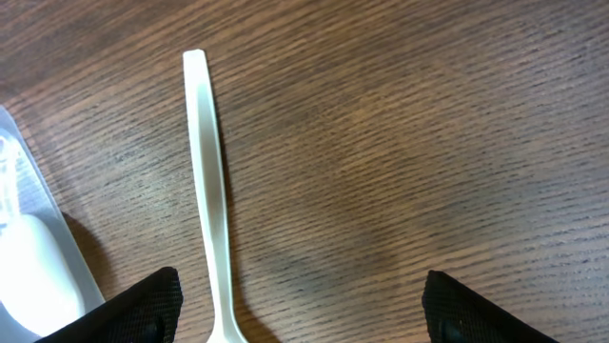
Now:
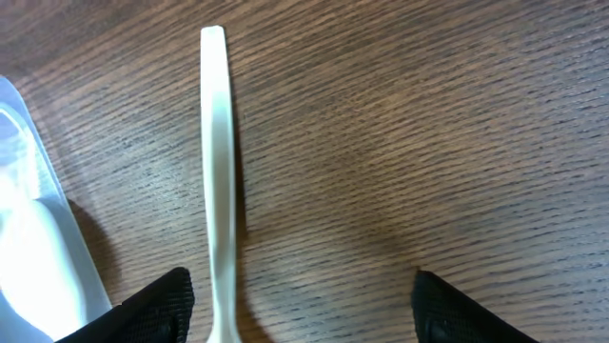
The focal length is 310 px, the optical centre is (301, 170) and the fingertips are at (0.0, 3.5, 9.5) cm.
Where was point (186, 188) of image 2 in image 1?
[176, 197]
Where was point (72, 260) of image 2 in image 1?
[70, 269]
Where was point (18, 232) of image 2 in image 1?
[13, 244]
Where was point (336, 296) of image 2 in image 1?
[316, 287]
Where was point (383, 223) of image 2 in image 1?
[355, 221]
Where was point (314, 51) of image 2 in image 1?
[289, 72]
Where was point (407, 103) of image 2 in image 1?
[371, 117]
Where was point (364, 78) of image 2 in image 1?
[334, 96]
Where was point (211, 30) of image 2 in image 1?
[193, 54]
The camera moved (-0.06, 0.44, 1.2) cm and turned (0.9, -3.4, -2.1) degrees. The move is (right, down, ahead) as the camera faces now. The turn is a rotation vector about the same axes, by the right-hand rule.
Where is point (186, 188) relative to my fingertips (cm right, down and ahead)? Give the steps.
Match in image 1: (176, 197)
Lens distortion: small
With the camera's turn undone = (176, 197) rotated by (-0.9, 3.4, 2.1) degrees = (196, 197)
Shift in x = 196 - 186 = 10 px
Pixels from centre = 196 - 301 = -105 px
Depth = (focal length * move right - pixels from centre * move ahead) / shift = (310 * (-0.06) - (-105) * 1.2) / 10 = (-18.6 - (-126)) / 10 = 107.4 / 10 = 10.7 cm
Right of the camera = (x - centre x) * depth / focal length = (186 - 301) * 10.7 / 310 = -4.0 cm
Down from the camera = (y - centre y) * depth / focal length = (188 - 170) * 10.7 / 310 = 0.6 cm
From the fingertips = (right, down, depth) - fingertips = (-4.0, 0.6, 10.7) - (0.0, 3.5, 9.5) = (-4.0, -2.9, 1.2) cm
Between the fingers? no
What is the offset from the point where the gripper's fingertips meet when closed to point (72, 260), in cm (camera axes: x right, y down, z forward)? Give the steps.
Match in image 1: (70, 269)
Lens distortion: small
With the camera's turn undone = (70, 269) rotated by (-0.9, 3.4, 2.1) degrees = (93, 262)
Shift in x = 93 - 72 = 21 px
Pixels from centre = 93 - 301 = -208 px
Depth = (focal length * move right - pixels from centre * move ahead) / shift = (310 * (-0.06) - (-208) * 1.2) / 21 = (-18.6 - (-249.6)) / 21 = 231 / 21 = 11.0 cm
Right of the camera = (x - centre x) * depth / focal length = (72 - 301) * 11.0 / 310 = -8.1 cm
Down from the camera = (y - centre y) * depth / focal length = (260 - 170) * 11.0 / 310 = 3.2 cm
From the fingertips = (right, down, depth) - fingertips = (-8.1, 3.2, 11.0) - (0.0, 3.5, 9.5) = (-8.1, -0.3, 1.5) cm
Between the fingers? no
